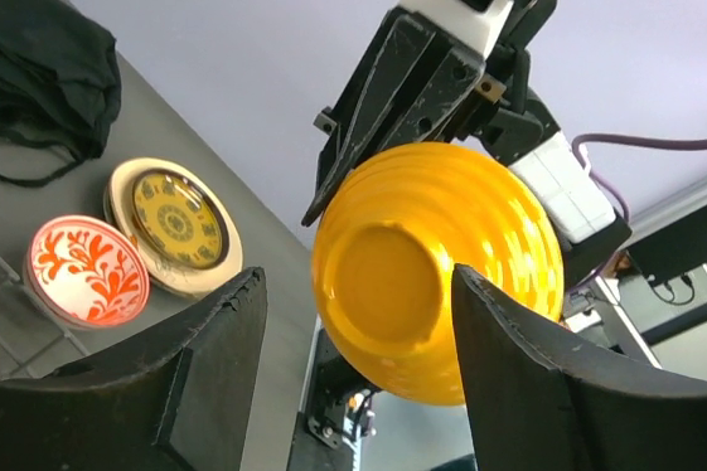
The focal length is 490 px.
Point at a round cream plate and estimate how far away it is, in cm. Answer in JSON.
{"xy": [183, 231], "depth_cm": 63.8}
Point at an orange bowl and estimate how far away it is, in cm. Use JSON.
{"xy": [87, 273], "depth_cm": 49.0}
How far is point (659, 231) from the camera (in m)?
0.990
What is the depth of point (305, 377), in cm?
71.8
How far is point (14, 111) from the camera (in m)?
0.510
